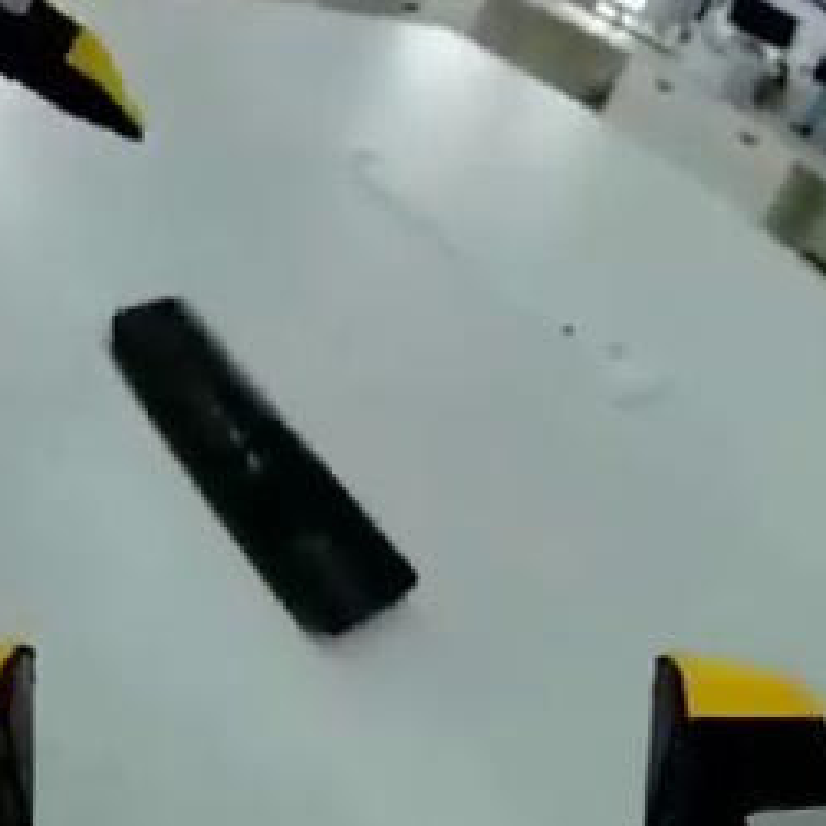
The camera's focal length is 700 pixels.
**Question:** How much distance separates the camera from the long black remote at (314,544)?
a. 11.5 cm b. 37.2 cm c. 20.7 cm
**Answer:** c

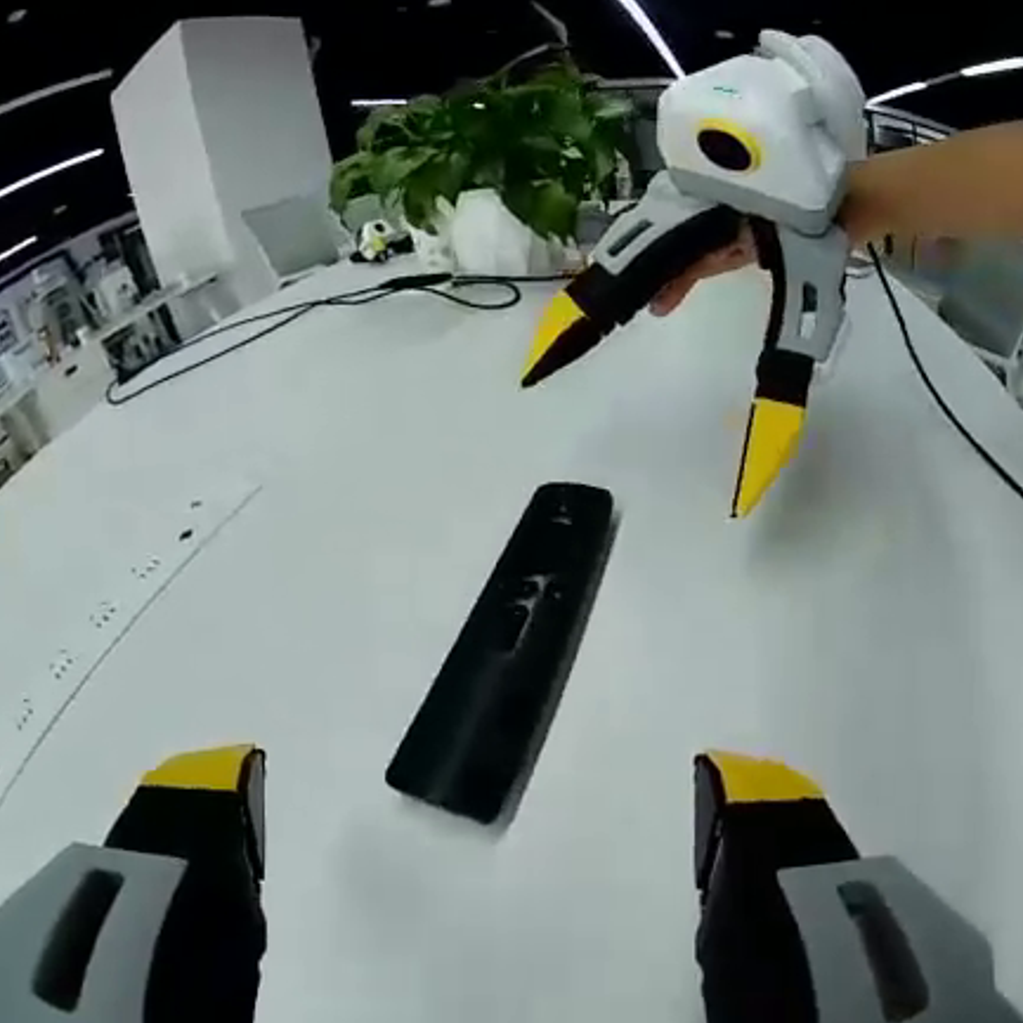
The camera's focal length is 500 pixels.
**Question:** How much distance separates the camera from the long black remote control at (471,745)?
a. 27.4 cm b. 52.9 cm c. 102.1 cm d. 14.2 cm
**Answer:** d

